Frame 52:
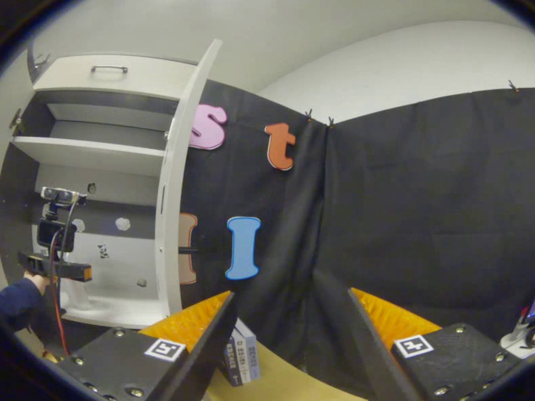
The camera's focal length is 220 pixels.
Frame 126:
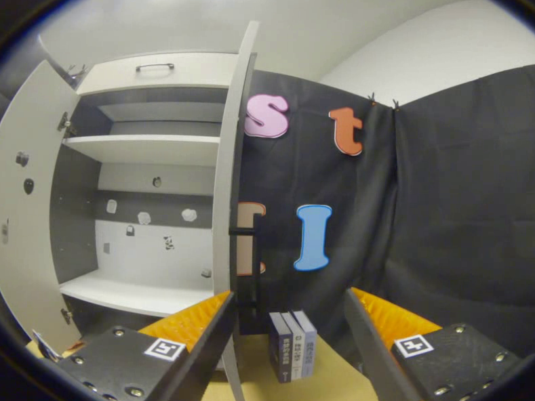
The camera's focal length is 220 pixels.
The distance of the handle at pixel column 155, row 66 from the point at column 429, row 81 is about one hundred twenty-five centimetres.
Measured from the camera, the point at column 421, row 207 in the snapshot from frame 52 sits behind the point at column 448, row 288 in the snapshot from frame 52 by seventeen centimetres.
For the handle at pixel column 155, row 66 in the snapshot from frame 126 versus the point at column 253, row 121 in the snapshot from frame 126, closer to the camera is the handle at pixel column 155, row 66 in the snapshot from frame 126.
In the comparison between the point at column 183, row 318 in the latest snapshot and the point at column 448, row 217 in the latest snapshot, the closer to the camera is the point at column 183, row 318 in the latest snapshot.
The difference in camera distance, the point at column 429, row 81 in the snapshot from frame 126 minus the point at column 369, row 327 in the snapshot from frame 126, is sixty-six centimetres.
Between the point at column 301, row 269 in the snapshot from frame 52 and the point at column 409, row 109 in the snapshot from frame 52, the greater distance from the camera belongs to the point at column 301, row 269 in the snapshot from frame 52.
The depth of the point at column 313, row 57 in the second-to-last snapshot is one hundred fifty-one centimetres.
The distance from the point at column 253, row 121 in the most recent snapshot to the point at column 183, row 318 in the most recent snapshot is eighty-four centimetres.
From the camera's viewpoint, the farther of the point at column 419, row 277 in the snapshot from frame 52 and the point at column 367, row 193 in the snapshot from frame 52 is the point at column 367, row 193 in the snapshot from frame 52.
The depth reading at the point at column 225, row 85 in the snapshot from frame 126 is forty-six centimetres.
